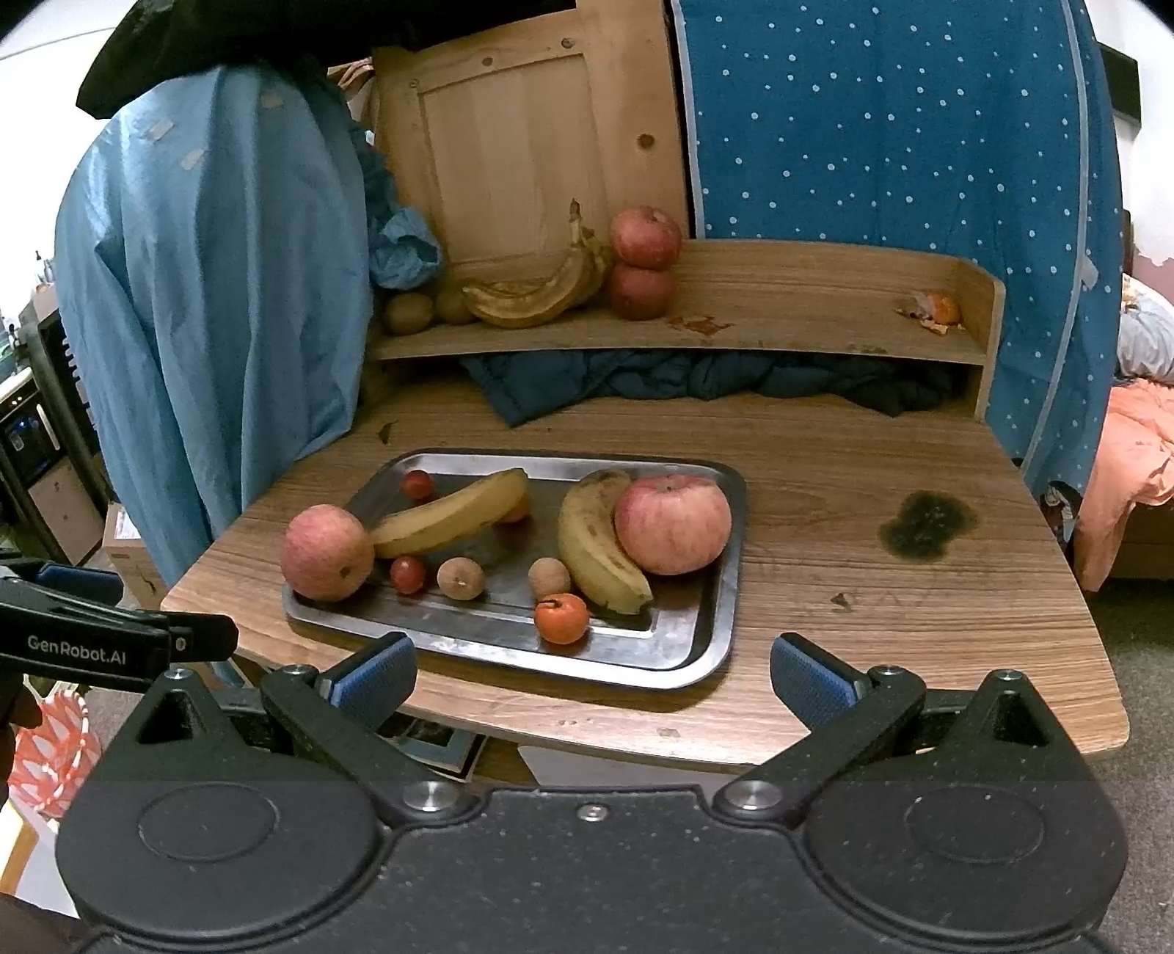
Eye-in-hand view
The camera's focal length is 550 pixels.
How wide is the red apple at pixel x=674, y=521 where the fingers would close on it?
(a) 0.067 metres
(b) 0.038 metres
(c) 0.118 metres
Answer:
(a) 0.067 metres
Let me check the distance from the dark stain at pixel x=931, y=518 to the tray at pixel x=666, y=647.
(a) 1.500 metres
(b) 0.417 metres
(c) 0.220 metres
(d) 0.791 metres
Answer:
(c) 0.220 metres
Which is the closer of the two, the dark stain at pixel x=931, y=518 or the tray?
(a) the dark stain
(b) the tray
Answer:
(b) the tray
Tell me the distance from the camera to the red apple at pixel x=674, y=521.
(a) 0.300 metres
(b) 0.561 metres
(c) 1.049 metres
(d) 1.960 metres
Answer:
(a) 0.300 metres
